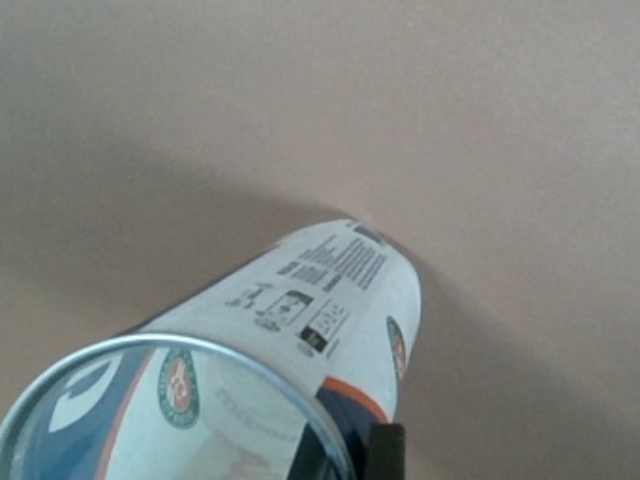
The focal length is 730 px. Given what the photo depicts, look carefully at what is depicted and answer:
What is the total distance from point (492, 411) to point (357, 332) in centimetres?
18.0

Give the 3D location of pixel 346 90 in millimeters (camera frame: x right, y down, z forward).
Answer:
(12, -67, 325)

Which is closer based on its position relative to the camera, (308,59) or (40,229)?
(308,59)

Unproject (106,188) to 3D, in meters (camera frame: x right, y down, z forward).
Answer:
(-0.099, -0.024, 0.351)

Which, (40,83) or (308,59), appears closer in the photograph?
(308,59)

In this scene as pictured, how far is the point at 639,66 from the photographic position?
11.96 inches

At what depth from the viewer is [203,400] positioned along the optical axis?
0.22 metres

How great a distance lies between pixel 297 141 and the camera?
333mm

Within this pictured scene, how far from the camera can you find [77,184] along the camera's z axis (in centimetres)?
35.3

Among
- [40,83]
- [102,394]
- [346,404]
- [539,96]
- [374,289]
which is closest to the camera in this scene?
[346,404]

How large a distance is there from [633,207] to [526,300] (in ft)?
0.21

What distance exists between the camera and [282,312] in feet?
0.57

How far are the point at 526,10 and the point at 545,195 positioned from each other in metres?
0.08

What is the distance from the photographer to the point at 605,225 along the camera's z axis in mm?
319

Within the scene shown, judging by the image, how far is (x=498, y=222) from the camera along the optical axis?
326 mm

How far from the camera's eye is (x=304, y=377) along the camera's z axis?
15.1 centimetres

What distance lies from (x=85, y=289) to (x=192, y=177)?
0.08 m

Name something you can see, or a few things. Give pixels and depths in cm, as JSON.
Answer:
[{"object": "tennis can", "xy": [303, 327], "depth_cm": 17.0}]
